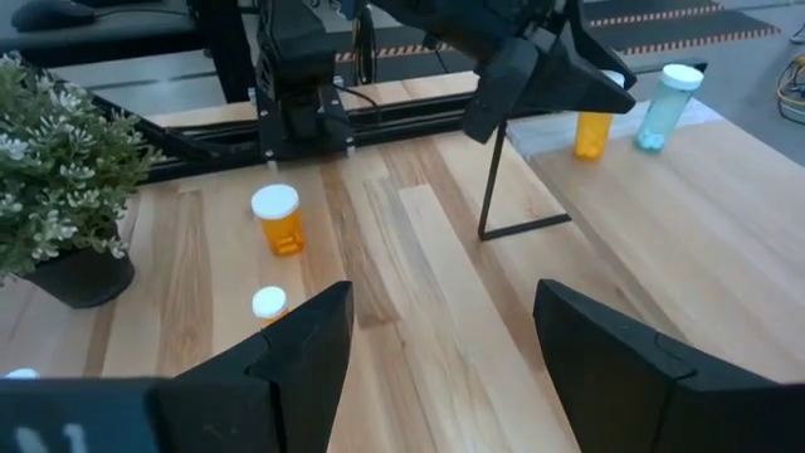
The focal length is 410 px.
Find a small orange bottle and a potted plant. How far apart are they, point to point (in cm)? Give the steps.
Small orange bottle: pixel (274, 200), depth ≈ 40.6 cm
Potted plant: pixel (77, 162), depth ≈ 30.0 cm
Offset across the image ≈ 11.5 cm
Depth offset = 40.6 - 30.0 = 10.6 cm
Total distance = √(offset across the image² + depth offset²) = √(11.5² + 10.6²) = 15.6 cm
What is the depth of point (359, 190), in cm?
51.8
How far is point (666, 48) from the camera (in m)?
3.02
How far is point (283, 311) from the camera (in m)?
0.33
